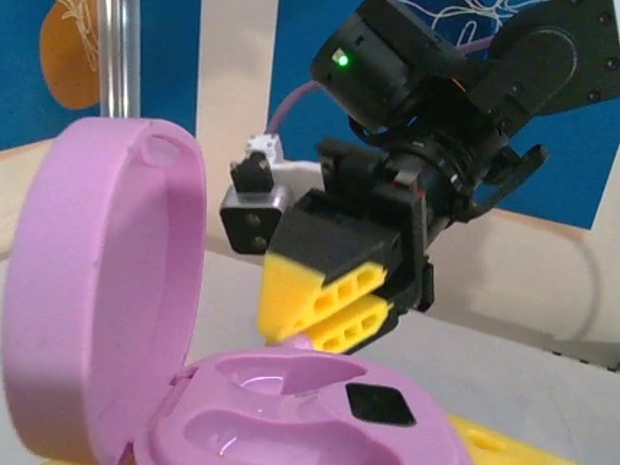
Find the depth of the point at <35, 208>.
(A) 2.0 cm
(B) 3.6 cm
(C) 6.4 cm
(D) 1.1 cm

C

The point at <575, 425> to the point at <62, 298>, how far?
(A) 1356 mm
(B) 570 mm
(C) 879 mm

B

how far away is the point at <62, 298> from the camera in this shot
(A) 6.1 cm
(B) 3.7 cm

A

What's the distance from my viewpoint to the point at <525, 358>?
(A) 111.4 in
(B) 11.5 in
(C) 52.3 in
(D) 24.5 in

D

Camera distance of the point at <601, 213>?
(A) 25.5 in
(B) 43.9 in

A

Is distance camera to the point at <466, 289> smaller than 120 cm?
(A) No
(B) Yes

B

